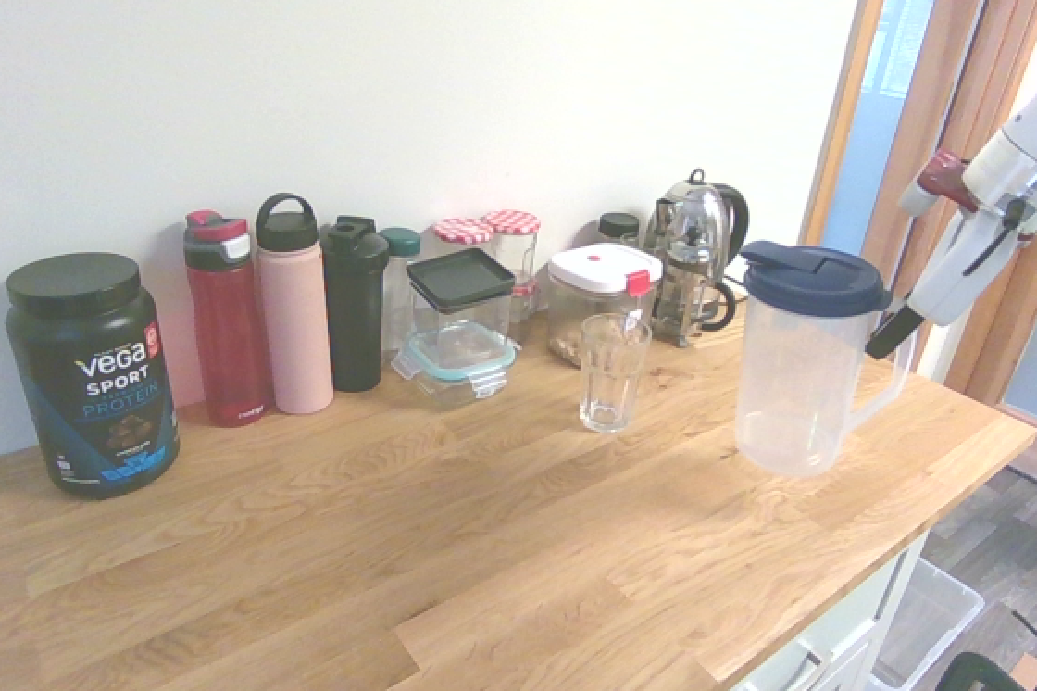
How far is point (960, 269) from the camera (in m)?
0.520
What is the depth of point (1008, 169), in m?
0.528
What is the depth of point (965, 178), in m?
0.564
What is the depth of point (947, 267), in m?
0.524
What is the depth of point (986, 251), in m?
0.500
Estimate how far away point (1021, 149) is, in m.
0.520
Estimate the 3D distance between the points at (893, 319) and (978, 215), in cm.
12.8
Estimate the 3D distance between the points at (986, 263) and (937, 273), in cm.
3.0
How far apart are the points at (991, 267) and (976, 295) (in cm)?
2.2
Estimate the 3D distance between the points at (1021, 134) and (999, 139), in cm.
1.9
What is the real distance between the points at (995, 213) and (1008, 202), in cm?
1.5
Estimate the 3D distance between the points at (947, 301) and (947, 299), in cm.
0.1
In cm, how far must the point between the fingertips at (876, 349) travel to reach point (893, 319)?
4.8
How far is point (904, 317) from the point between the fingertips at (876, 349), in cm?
5.5
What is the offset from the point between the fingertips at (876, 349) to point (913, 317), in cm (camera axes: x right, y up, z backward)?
0.6, 2.9, 5.2
